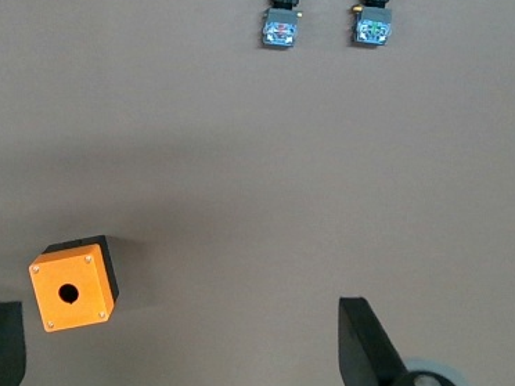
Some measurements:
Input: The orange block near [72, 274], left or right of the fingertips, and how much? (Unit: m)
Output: Maybe 0.140 m left.
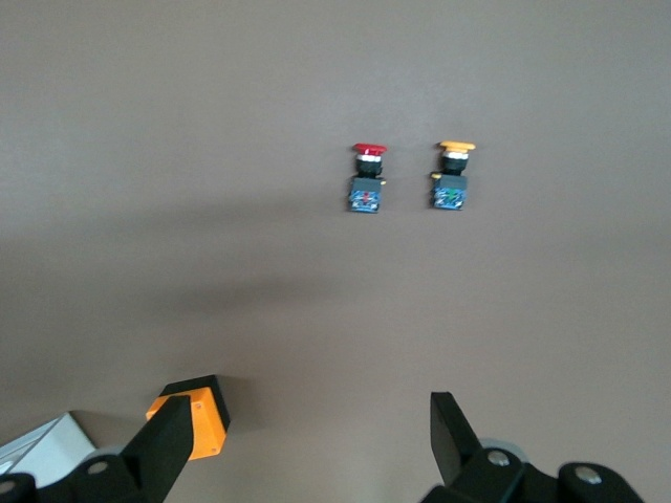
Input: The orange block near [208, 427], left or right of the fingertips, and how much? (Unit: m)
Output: Maybe 0.146 m left.
